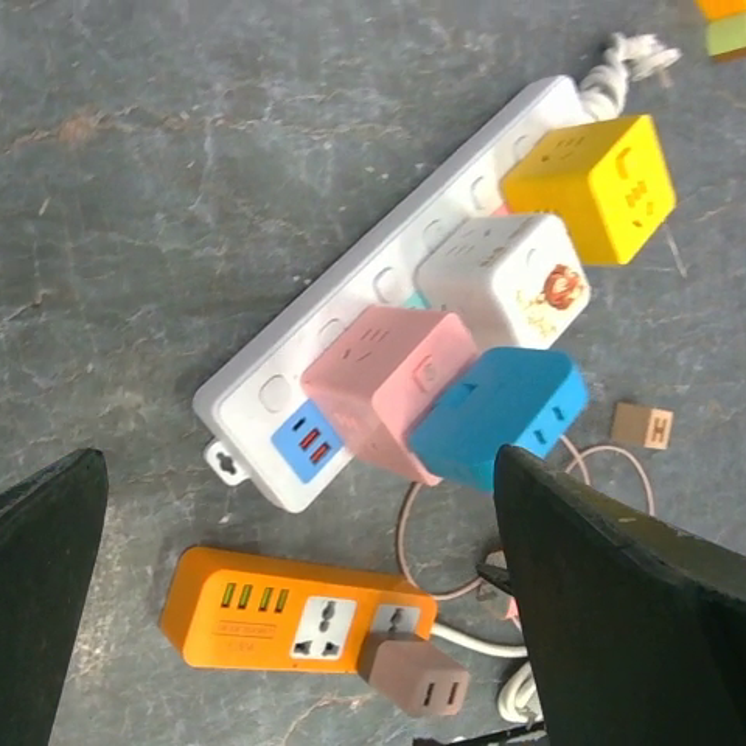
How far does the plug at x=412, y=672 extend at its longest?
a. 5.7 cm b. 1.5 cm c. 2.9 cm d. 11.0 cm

a. 5.7 cm

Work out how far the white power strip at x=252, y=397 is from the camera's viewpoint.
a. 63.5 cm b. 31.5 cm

b. 31.5 cm

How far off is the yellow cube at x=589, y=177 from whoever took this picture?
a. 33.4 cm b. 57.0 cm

a. 33.4 cm

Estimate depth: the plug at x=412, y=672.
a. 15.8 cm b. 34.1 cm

b. 34.1 cm

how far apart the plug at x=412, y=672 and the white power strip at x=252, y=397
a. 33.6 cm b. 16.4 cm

b. 16.4 cm

